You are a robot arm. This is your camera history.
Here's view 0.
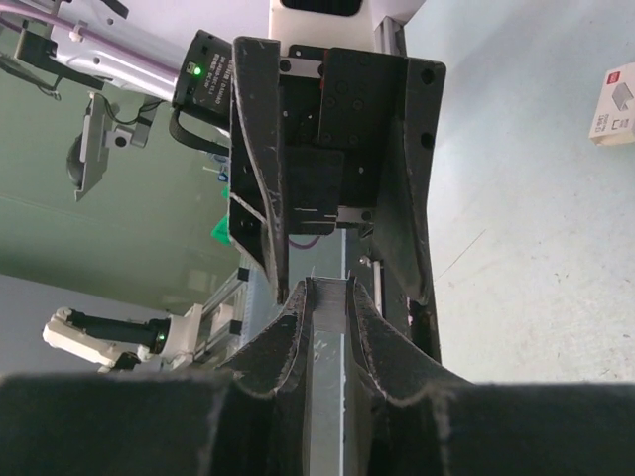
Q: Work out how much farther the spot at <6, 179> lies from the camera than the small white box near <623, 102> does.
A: 137 cm
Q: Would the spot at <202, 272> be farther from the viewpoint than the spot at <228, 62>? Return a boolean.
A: true
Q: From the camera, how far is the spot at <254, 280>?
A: 91 cm
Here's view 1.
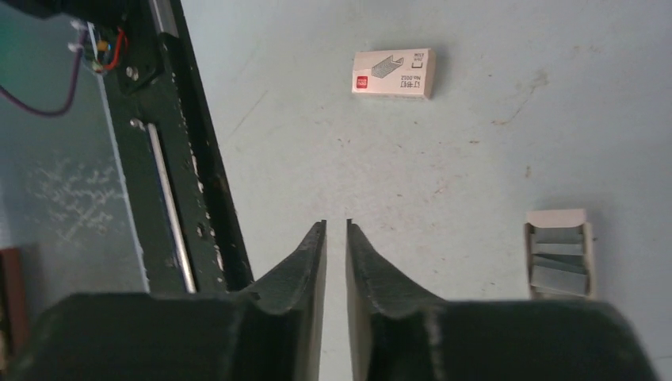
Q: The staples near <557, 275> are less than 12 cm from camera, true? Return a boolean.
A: false
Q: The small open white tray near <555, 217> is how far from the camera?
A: 19 cm
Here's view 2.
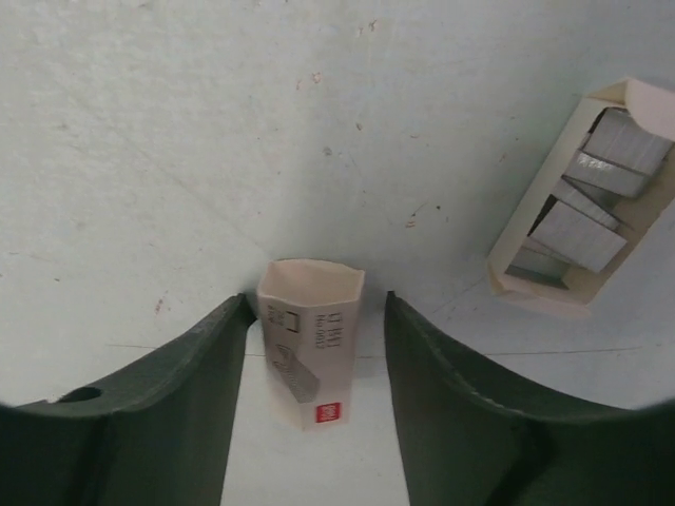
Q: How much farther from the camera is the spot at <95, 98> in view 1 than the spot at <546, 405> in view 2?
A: 36 cm
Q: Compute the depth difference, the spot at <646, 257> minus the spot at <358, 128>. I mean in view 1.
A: -8 cm
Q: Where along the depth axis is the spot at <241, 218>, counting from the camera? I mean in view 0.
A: 23 cm
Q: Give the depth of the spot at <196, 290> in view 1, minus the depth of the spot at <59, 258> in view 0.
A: -153 cm
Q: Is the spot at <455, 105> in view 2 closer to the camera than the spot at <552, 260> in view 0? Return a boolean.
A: true
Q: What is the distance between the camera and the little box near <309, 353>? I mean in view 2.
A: 13 cm
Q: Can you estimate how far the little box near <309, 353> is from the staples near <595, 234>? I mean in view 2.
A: 9 cm
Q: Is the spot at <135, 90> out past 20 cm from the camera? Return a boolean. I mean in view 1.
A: true
